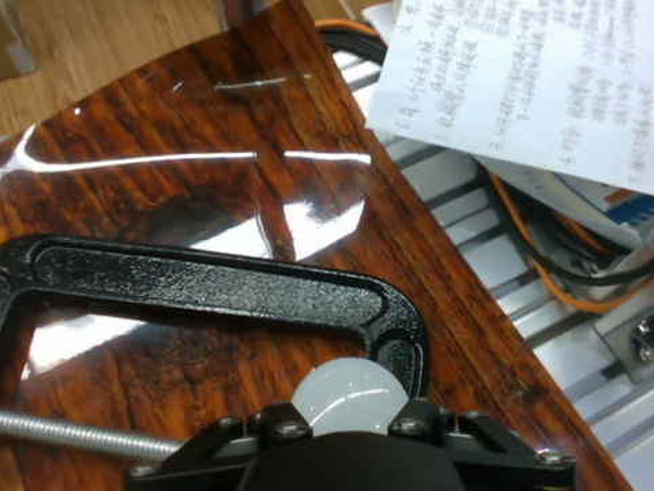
farther object (the point at 251,132 | the point at 116,377): the point at 251,132
the black C-clamp located at 195,278 camera depth: 406 millimeters
the point at 254,360 → the point at 461,370 length: 133 millimeters
distance from camera to the point at 254,360: 396 millimeters
the point at 461,370 range from camera: 394 millimeters
direct distance the black C-clamp located at 195,278–the point at 71,175: 126 millimeters
the point at 71,175 compared to the point at 431,132, nearer: the point at 431,132
